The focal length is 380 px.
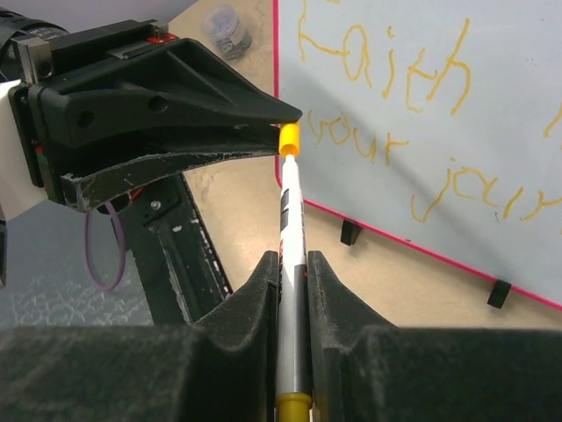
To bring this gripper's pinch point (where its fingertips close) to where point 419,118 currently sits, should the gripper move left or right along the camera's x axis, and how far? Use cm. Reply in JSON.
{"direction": "right", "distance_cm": 11.1}

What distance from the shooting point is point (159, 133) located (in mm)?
206

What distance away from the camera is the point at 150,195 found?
1.877ft

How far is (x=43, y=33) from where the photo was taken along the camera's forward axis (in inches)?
7.65

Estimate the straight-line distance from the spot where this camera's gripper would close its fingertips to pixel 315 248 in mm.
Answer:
311

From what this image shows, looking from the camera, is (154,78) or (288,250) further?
(154,78)

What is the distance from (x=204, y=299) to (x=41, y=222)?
0.354m

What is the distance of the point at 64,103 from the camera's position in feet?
0.498

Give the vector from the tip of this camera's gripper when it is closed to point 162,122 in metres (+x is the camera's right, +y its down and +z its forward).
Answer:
(-0.062, -0.060, 0.038)

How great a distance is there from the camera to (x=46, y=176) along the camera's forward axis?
0.180m

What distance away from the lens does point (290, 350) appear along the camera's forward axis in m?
0.102

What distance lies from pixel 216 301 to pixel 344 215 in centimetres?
19.4

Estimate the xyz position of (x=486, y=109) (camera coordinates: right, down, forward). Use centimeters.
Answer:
(15.5, -7.7, 28.1)

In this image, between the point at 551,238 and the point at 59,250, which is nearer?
the point at 551,238

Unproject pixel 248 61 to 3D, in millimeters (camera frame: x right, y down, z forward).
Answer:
(-49, -232, 598)

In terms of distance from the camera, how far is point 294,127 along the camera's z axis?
214 mm

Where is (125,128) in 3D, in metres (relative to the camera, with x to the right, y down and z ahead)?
(-0.071, -0.037, 0.177)

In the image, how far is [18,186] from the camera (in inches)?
7.04

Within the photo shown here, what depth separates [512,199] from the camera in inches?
11.91

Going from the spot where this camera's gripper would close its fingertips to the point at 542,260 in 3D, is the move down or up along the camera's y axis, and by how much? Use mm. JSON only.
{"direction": "down", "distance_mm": 25}

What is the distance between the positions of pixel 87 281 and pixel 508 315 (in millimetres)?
548

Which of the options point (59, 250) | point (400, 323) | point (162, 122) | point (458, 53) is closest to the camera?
point (162, 122)

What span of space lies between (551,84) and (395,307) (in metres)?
0.250

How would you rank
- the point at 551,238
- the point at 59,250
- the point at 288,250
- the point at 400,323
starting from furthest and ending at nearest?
the point at 59,250 > the point at 400,323 > the point at 551,238 > the point at 288,250

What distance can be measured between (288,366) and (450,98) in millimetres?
266

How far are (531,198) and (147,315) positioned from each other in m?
0.458

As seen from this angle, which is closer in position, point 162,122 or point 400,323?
point 162,122
